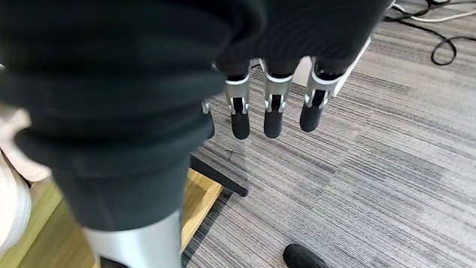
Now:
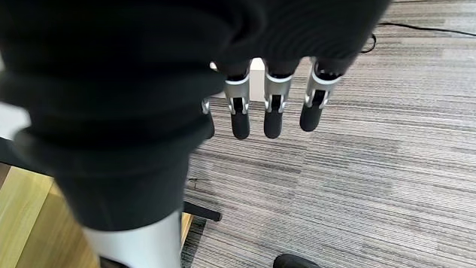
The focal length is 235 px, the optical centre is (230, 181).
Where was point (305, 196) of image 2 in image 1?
[332, 197]
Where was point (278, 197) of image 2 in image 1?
[306, 191]
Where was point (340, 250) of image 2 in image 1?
[351, 256]
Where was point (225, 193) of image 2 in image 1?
[256, 172]
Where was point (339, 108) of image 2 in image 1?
[394, 117]
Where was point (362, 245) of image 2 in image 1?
[373, 258]
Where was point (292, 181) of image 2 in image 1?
[323, 179]
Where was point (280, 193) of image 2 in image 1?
[309, 187]
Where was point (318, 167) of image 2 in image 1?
[353, 172]
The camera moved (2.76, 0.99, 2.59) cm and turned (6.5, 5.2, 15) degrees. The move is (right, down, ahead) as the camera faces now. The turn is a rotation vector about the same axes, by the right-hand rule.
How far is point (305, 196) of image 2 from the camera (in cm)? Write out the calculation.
Same point in image 1: (332, 197)
Lens distortion: small
Without the rotation = (332, 197) rotated by (-6.5, -5.2, -15) degrees = (312, 199)
Parallax in x = 312 - 305 = 7 px, too small to triangulate
Depth by eye: about 58.9 cm
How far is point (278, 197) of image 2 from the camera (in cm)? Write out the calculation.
Same point in image 1: (306, 191)
Lens distortion: small
Without the rotation = (306, 191) rotated by (-6.5, -5.2, -15) degrees = (287, 200)
Parallax in x = 287 - 278 = 9 px, too small to triangulate
Depth by eye: about 61.1 cm
